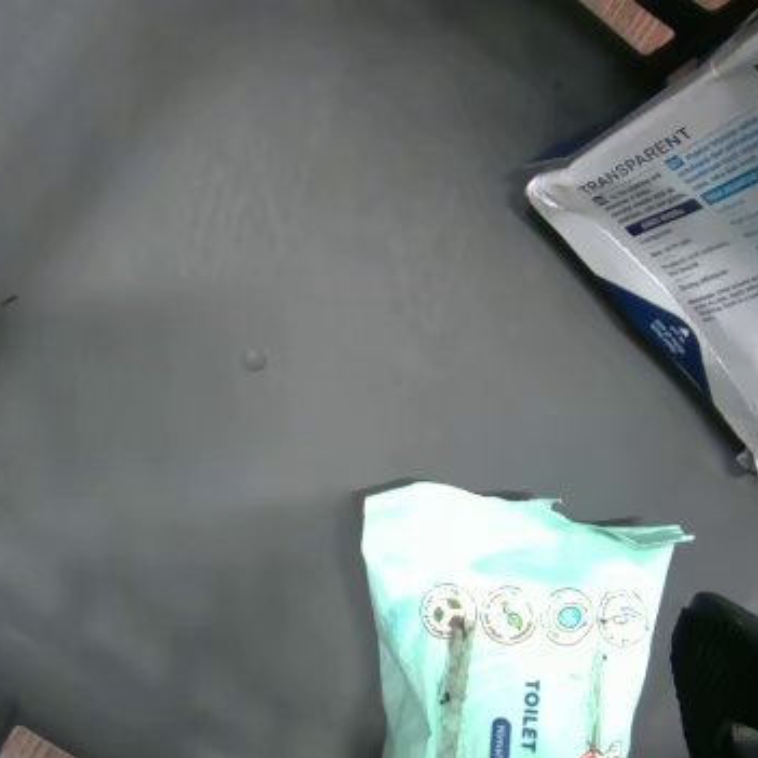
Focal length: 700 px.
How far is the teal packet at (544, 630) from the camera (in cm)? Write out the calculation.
Physical span ≈ 7.3 cm
Opposite edges: (379, 630), (653, 630)
Span in the image = 653 - 379 = 274 px
Depth = focal length × physical span / span in the image = 700 × 7.3 / 274 = 18.6 cm
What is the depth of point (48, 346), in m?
0.19
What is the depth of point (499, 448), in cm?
19.4
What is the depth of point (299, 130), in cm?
18.2
